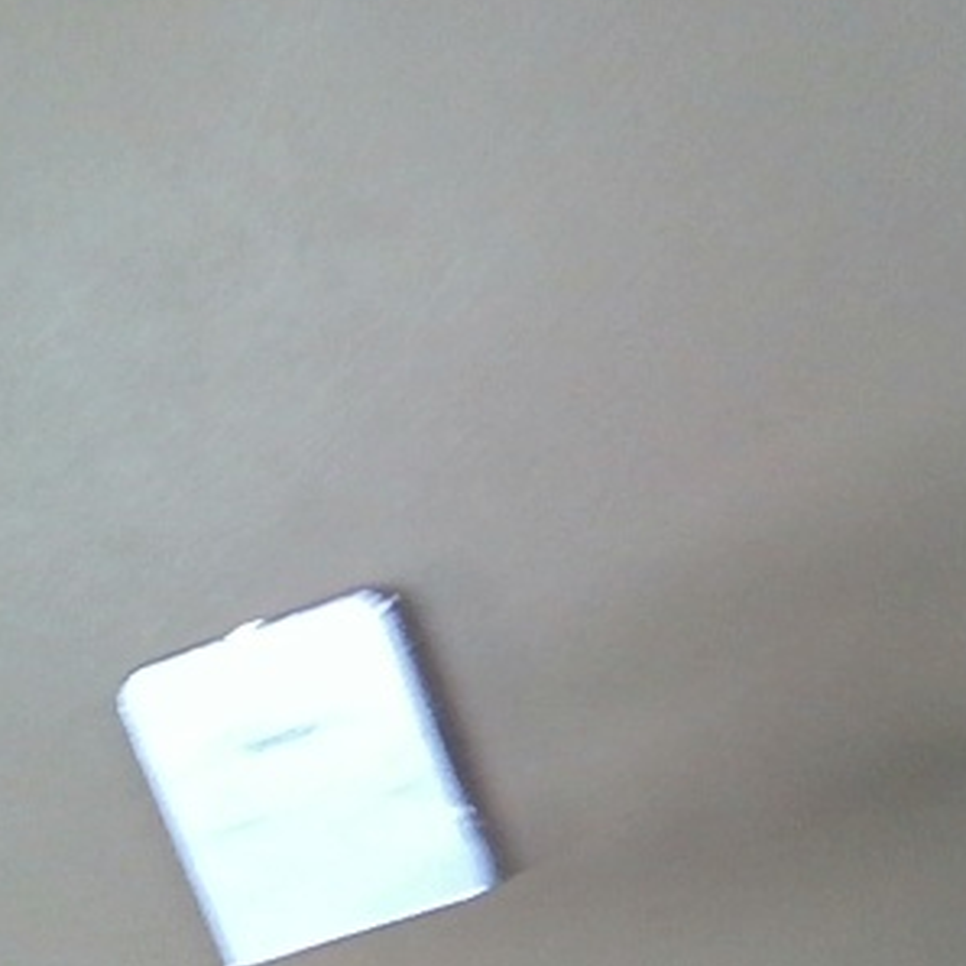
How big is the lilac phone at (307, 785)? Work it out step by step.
Real size ≈ 8.8 cm
Edge pixels: (246, 627), (364, 933)
Size in pixels = sqrt((364 - 246)^2 + (933 - 627)^2) = 328 px
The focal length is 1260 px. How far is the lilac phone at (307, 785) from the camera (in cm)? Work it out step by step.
Depth = focal length * real size / size in pixels = 1260 * 8.8 / 328 = 33.8 cm
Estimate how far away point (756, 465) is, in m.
0.323
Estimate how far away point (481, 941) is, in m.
0.345
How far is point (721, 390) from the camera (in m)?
0.321
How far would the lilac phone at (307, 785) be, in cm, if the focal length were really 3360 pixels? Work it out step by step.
Depth = focal length * real size / size in pixels = 3360 * 8.8 / 328 = 90.1 cm
